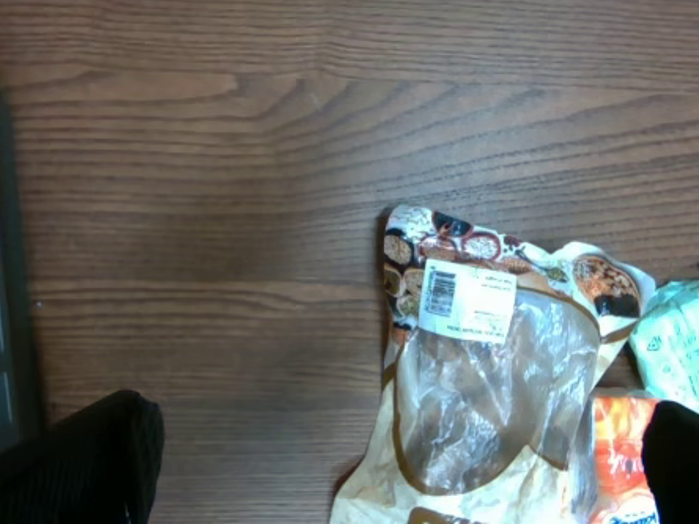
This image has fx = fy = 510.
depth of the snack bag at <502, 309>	10.6 in
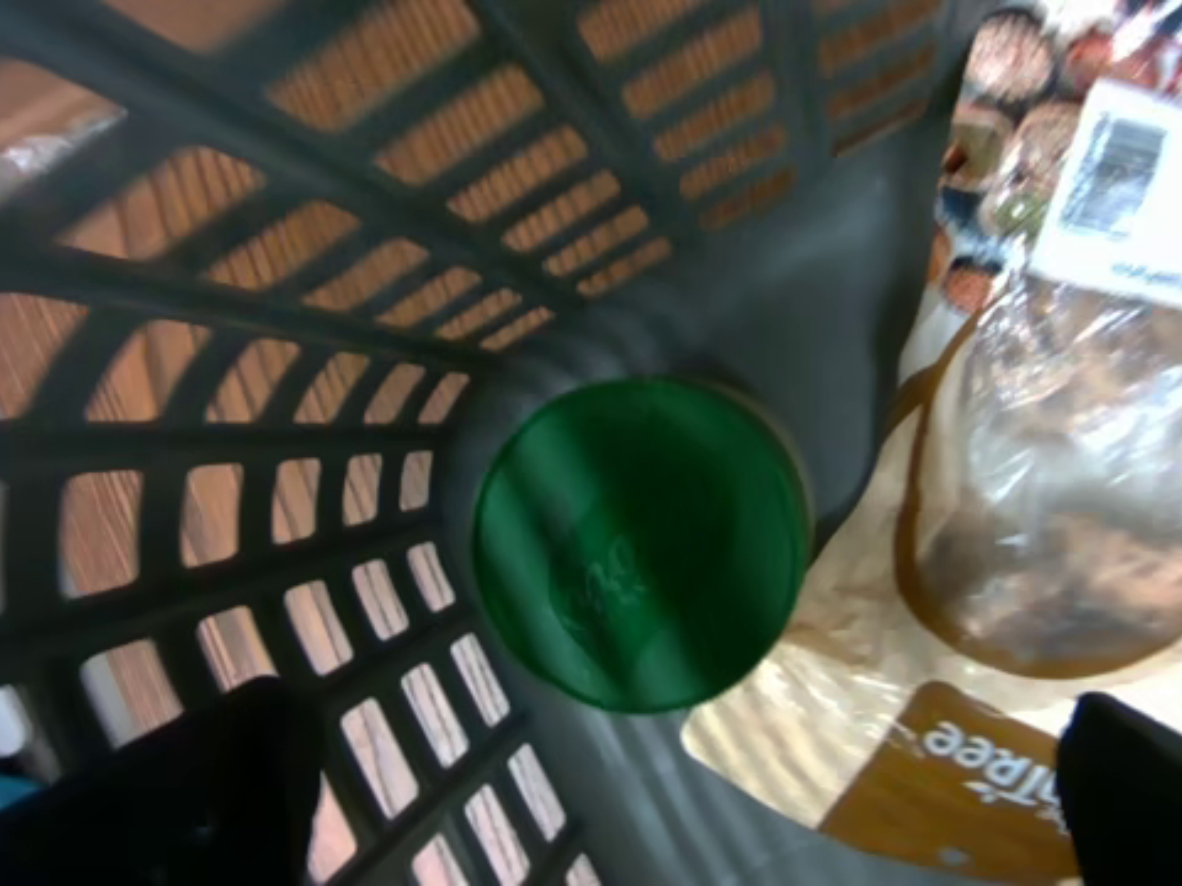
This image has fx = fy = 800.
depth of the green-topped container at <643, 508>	6.1 in
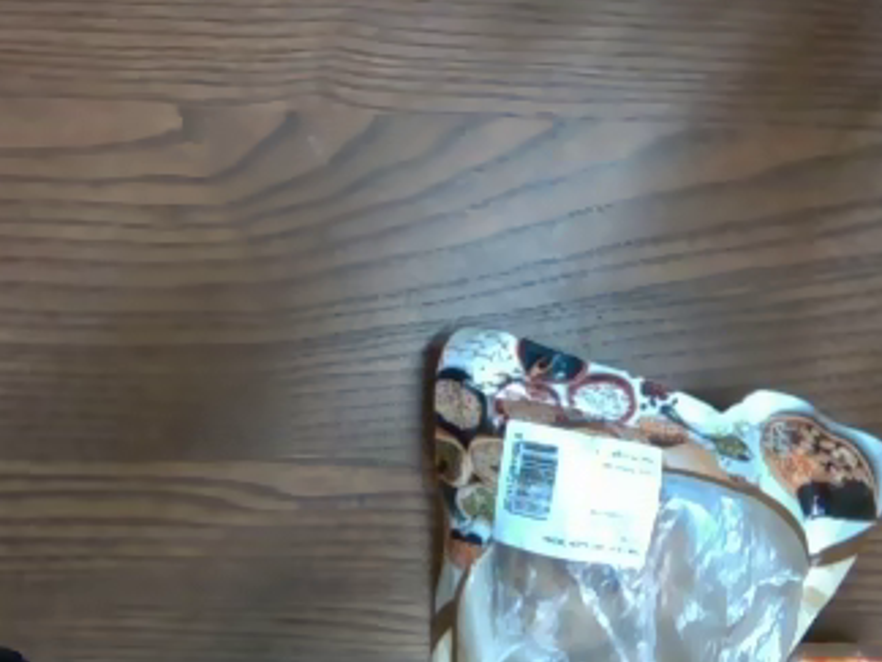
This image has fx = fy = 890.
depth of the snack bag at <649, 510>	10.7 in
